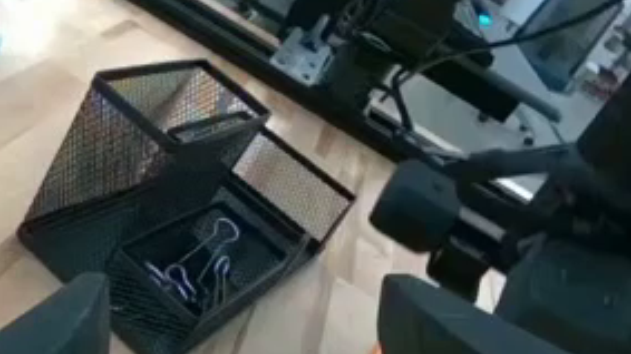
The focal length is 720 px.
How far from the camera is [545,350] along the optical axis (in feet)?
0.278

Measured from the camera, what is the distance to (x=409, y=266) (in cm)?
57.6

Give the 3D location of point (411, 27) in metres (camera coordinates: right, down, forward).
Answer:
(0.086, -0.140, 0.705)

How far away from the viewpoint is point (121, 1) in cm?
71.7

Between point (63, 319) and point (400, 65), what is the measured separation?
706 millimetres

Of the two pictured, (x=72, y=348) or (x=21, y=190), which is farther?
(x=21, y=190)

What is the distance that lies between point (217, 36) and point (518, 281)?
47.5 cm

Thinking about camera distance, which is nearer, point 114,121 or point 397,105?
point 114,121

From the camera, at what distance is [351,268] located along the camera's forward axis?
0.518 metres

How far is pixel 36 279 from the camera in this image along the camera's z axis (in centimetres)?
33.0

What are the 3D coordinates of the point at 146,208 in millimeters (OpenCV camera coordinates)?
(-85, 16, 354)

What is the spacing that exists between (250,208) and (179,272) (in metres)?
0.110

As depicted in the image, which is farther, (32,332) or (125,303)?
(125,303)

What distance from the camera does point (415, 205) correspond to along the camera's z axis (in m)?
0.387

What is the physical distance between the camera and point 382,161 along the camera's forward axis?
2.423 ft

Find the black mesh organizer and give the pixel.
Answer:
[177,194]

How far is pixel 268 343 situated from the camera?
39.5 centimetres

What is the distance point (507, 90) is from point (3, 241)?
1020mm
